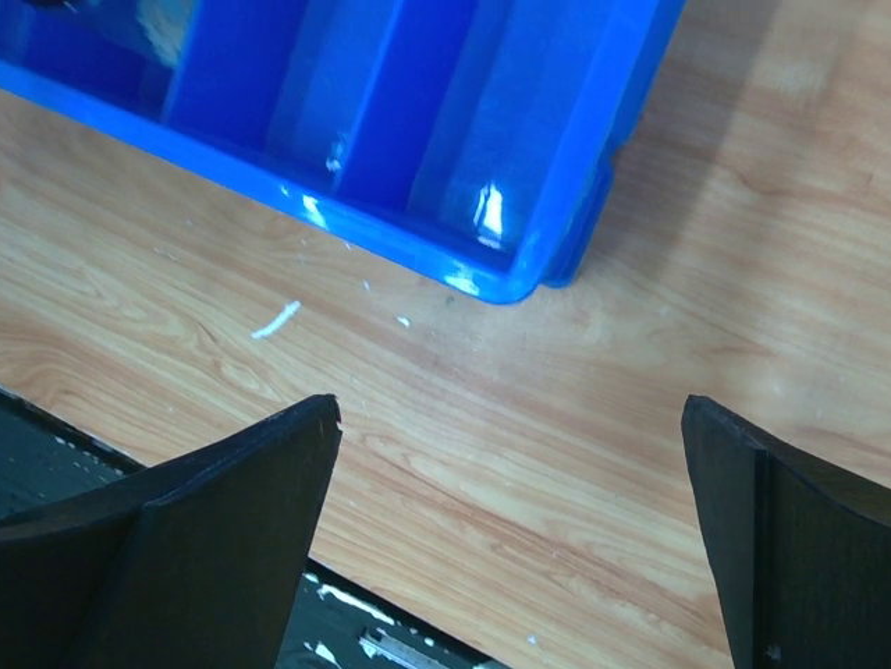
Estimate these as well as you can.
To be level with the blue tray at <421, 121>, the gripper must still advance 15.6 cm.
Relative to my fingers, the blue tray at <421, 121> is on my left.
